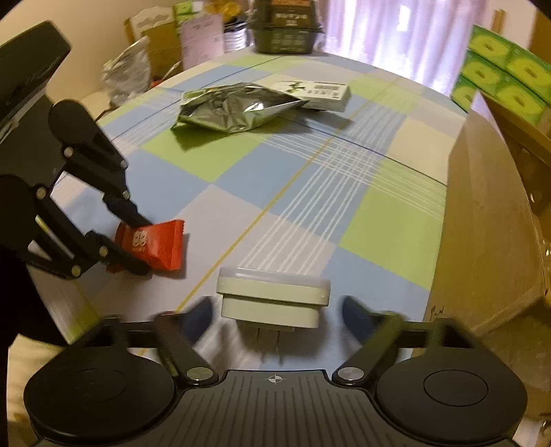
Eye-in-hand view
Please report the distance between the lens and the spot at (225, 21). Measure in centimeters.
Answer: about 109.2 centimetres
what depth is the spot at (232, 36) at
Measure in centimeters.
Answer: about 116.3 centimetres
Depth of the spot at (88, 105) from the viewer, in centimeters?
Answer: about 105.1 centimetres
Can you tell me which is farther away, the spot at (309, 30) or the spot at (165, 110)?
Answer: the spot at (309, 30)
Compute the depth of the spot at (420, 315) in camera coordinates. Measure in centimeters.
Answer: about 18.0 centimetres
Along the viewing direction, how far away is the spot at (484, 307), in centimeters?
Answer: about 9.6 centimetres
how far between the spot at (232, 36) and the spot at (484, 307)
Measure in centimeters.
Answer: about 165.4 centimetres
